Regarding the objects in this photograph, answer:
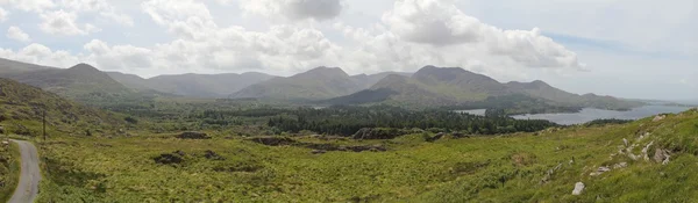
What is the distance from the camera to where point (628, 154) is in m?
26.4

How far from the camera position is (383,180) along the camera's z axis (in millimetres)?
63531

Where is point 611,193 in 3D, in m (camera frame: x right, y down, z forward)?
(13.35, 4.68, 19.84)

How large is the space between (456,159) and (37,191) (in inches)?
2559

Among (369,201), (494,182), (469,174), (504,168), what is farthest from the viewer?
(469,174)

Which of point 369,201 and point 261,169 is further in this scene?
point 261,169

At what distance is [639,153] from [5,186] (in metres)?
65.0

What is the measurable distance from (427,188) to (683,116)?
3255cm

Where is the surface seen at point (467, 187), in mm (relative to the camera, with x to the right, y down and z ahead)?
(10193, 7432, 33656)

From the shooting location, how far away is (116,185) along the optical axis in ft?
190

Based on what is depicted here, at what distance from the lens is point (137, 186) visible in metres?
58.1

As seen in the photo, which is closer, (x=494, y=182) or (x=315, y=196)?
(x=494, y=182)

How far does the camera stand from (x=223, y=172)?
245 ft

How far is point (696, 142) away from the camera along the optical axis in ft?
74.1

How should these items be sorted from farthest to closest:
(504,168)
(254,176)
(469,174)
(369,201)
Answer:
1. (254,176)
2. (469,174)
3. (369,201)
4. (504,168)

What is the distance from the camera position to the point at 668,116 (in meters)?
57.9

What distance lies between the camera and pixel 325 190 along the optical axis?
2345 inches

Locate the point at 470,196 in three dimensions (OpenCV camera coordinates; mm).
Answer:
(9511, 7463, 30500)

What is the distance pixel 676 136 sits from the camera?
24578 mm

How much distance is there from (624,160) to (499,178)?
9467mm

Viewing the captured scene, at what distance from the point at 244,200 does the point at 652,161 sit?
46.2 meters

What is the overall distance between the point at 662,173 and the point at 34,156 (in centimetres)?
8606
